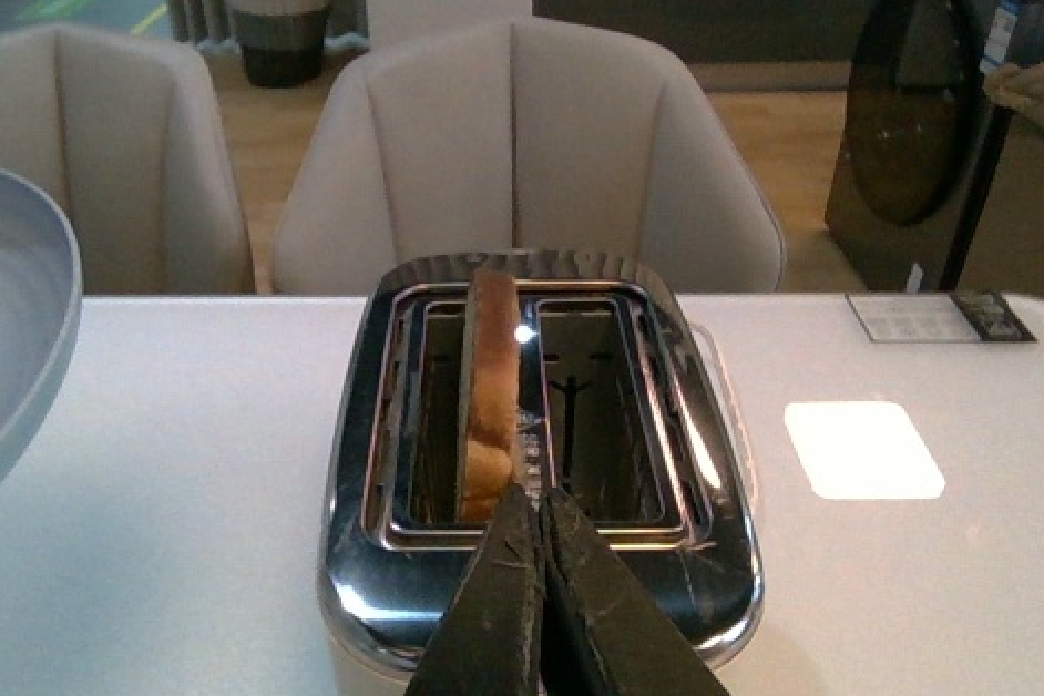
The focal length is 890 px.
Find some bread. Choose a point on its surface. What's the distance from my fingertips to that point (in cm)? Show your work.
Where the fingertips would meet: pixel (530, 516), depth: about 10.0 cm
Bread: pixel (488, 446), depth: about 32.2 cm
Ahead = object depth - fingertip depth = 32.2 - 10.0 = 22.2 cm
Right of the fingertips: about 0.2 cm
Down from the fingertips: about 2.4 cm
Total distance = sqrt(ahead^2 + right^2 + down^2) = sqrt(22.2^2 + 0.2^2 + 2.4^2) = 22.3 cm
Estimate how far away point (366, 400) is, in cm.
36.4
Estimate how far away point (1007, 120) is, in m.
1.650
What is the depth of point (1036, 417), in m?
0.642
